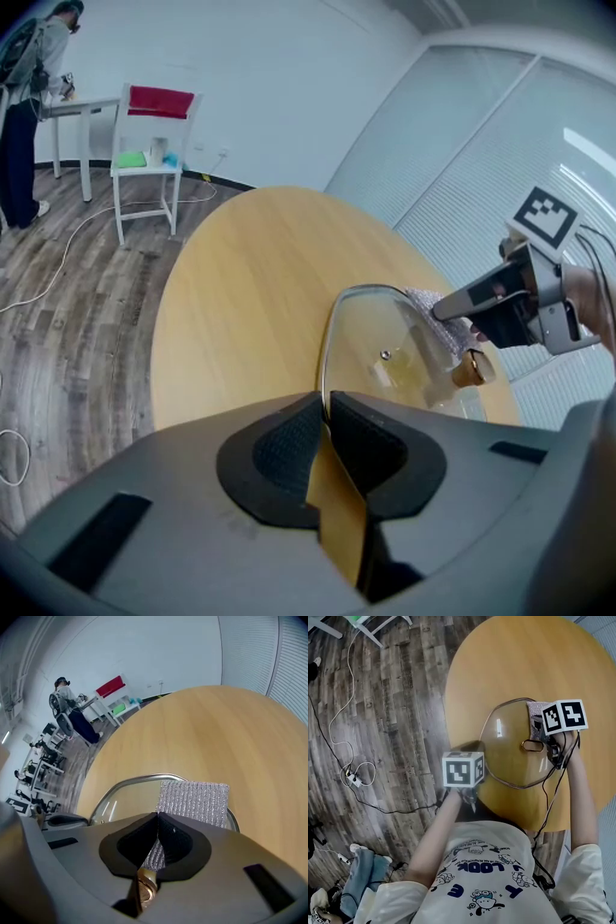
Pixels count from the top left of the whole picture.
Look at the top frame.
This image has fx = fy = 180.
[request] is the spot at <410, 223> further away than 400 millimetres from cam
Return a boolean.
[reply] true
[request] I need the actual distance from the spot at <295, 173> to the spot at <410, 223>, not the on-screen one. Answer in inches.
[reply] 54.4 inches
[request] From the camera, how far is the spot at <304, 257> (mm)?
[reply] 212 millimetres
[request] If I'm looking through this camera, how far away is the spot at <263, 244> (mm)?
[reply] 191 millimetres
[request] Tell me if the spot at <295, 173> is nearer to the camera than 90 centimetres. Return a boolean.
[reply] false
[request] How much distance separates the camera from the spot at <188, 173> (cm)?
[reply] 146.7 centimetres
